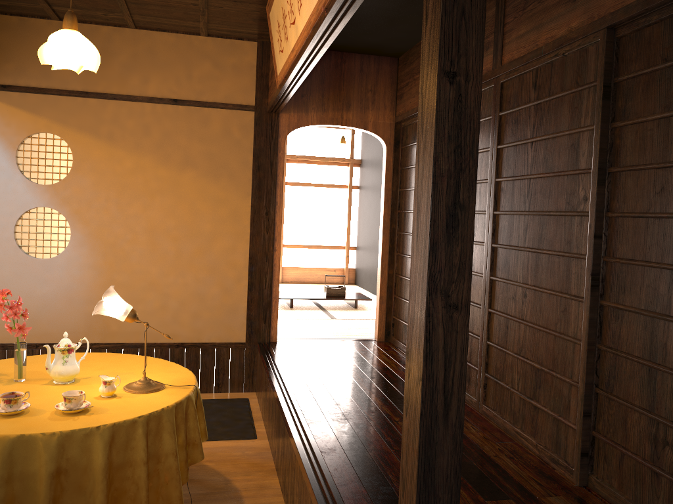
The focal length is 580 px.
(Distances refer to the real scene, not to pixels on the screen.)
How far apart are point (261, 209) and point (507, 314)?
250cm

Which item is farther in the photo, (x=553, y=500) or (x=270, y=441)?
(x=270, y=441)

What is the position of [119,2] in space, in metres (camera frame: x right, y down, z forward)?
(-1.55, -1.66, 4.15)

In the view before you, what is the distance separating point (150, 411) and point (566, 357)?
6.24ft

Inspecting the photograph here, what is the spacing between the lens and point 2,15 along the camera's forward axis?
14.9ft

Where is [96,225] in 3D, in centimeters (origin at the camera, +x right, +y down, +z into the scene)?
(-197, -8, 477)

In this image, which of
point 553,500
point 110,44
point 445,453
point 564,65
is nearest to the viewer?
point 445,453

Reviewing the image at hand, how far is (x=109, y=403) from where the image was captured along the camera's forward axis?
2.63 metres

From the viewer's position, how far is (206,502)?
3155 mm

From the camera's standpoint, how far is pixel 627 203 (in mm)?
2413

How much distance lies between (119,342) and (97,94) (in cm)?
204

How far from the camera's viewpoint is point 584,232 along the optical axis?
261 cm

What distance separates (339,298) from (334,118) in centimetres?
268

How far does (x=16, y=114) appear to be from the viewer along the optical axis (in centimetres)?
460

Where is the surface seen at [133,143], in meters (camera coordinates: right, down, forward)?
(-1.68, -0.76, 4.80)

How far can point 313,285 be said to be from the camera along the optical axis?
9239 mm

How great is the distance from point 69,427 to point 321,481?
41.6 inches

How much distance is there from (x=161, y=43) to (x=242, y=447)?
3.25 meters

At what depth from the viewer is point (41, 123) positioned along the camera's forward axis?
4.64 meters

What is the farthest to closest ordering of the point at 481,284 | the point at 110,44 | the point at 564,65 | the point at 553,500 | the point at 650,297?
the point at 110,44
the point at 481,284
the point at 564,65
the point at 553,500
the point at 650,297

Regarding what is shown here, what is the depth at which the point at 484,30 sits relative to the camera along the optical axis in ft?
4.14

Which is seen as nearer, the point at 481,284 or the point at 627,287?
the point at 627,287

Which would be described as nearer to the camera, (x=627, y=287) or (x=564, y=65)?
(x=627, y=287)
